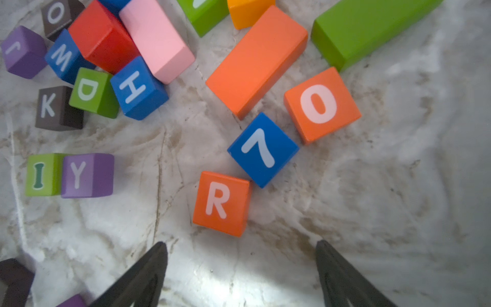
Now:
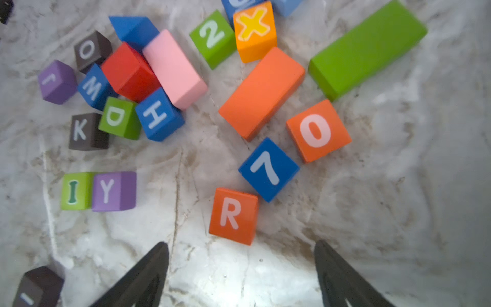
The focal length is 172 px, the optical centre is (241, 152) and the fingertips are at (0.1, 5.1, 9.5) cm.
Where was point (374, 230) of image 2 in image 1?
[382, 220]
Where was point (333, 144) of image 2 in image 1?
[339, 120]
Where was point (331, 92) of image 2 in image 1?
[338, 60]
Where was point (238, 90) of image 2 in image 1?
[229, 57]
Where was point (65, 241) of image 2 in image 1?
[35, 231]
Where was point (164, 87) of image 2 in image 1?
[144, 55]
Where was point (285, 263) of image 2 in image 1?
[279, 257]
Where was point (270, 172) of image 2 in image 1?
[265, 153]
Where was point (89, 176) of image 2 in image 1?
[57, 158]
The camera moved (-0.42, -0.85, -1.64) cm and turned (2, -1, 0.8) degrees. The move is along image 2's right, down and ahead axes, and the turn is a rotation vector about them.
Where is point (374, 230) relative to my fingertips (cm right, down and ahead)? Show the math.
In image 1: (382, 220)
Lens distortion: small
Without the rotation = (382, 220) rotated by (-2, 1, -0.8) degrees = (390, 226)
Disparity in x = 390 - 374 = 16 px
Pixels from centre = 390 - 241 = 149 px
Depth = (focal length * move right - pixels from centre * move ahead) / disparity = (172 * (-0.42) - 149 * (-1.64)) / 16 = (-72.24 - (-244.36)) / 16 = 172.12 / 16 = 10.8 cm
Right of the camera: about 8.3 cm
Down from the camera: about 4.6 cm
Offset = (right, down, depth) - fingertips = (8.3, 4.6, 10.8) - (0.1, 5.1, 9.5) = (8.2, -0.5, 1.3) cm
Between the fingers? no
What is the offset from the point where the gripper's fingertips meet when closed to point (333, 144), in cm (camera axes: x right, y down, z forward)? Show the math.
In image 1: (339, 120)
Lens distortion: small
Without the rotation = (339, 120) rotated by (-2, 1, -0.8) degrees = (342, 124)
Disparity in y = 124 - 144 = -20 px
Pixels from centre = 124 - 152 = -28 px
Depth = (focal length * move down - pixels from centre * move ahead) / disparity = (172 * (-0.85) - (-28) * (-1.64)) / (-20) = (-146.2 - 45.92) / (-20) = -192.12 / (-20) = 9.6 cm
Right of the camera = (x - centre x) * depth / focal length = (333 - 241) * 9.6 / 172 = 5.1 cm
Down from the camera = (y - centre y) * depth / focal length = (144 - 152) * 9.6 / 172 = -0.4 cm
Offset = (right, down, depth) - fingertips = (5.1, -0.4, 9.6) - (0.1, 5.1, 9.5) = (5.0, -5.5, 0.1) cm
Between the fingers? no
